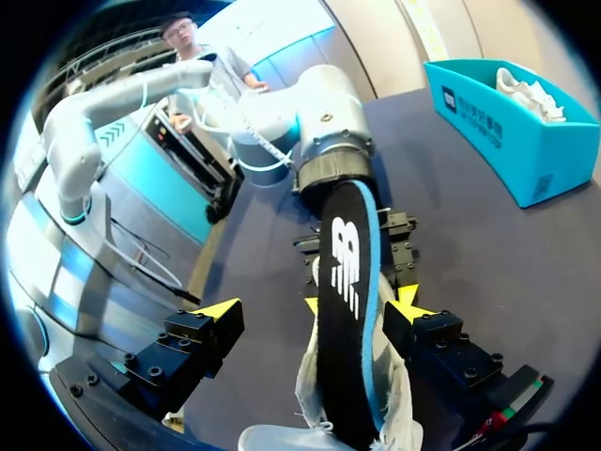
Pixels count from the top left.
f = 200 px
Less than 1.7 ft from the camera: is that where the point at x=263, y=262 is?
1: No 2: Yes
2
Please report the distance between the lens and the point at x=270, y=77.
1: 0.7 ft 2: 1.4 ft 3: 2.6 ft 4: 4.8 ft
4
How far is the point at x=172, y=171 from me, looking through this camera?
1: 6.4 ft 2: 9.4 ft
1
How much distance separates the camera from the point at x=397, y=79?
1: 14.2 ft 2: 4.1 ft 3: 9.4 ft 4: 6.2 ft
2
From this vantage point, how far off is the point at x=196, y=163?
1: 4.7 ft 2: 7.4 ft
2
Could you estimate how far the point at x=409, y=165 is from the camera?
1: 1.1 ft 2: 2.1 ft
1
Measure the straight-line distance from the point at x=270, y=77 to the point at x=172, y=171.
1: 3.6 ft 2: 7.8 ft 3: 5.3 ft 4: 11.5 ft
3
